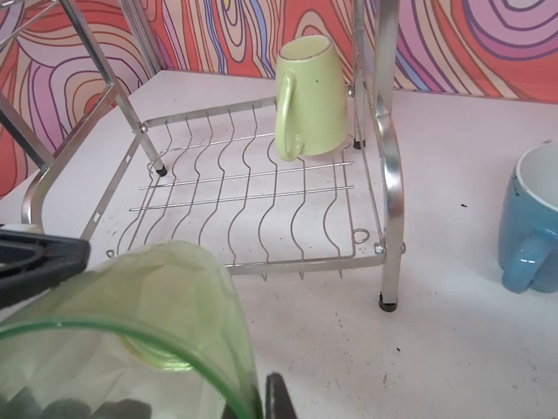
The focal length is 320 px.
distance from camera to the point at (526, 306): 295 millimeters
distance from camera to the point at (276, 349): 303 millimeters
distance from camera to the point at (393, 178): 227 millimeters
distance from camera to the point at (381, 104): 246 millimeters
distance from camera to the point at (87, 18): 672 millimeters
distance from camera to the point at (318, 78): 333 millimeters
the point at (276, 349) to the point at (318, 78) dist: 254 millimeters
